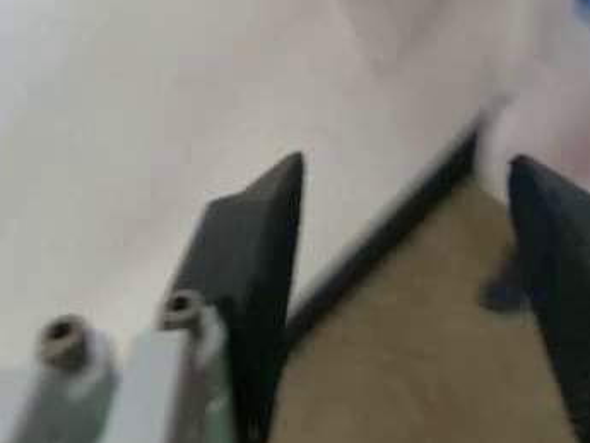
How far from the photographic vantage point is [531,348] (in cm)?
51.9

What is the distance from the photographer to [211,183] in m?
0.463

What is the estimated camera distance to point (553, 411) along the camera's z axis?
49.4 cm

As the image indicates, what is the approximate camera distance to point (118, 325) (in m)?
0.506
